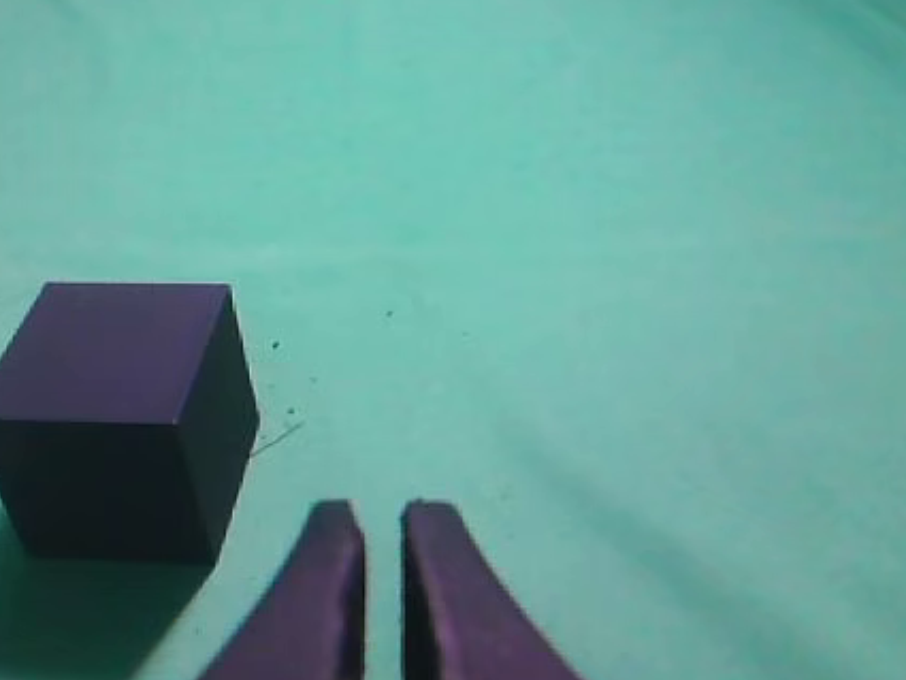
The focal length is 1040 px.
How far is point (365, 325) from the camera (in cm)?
36.1
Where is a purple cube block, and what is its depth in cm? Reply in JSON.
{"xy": [114, 416], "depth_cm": 25.6}
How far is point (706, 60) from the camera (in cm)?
49.2
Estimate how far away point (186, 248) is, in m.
0.41
